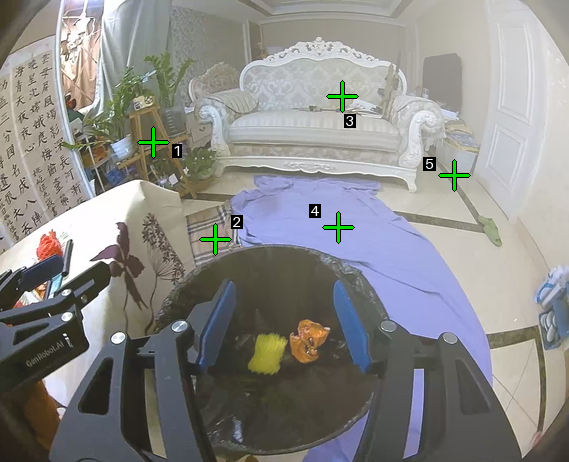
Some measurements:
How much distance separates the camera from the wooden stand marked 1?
roughly 3.9 ft
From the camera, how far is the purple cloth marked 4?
roughly 3.9 ft
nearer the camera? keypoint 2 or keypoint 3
keypoint 2
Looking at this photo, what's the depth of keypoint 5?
roughly 5.6 ft
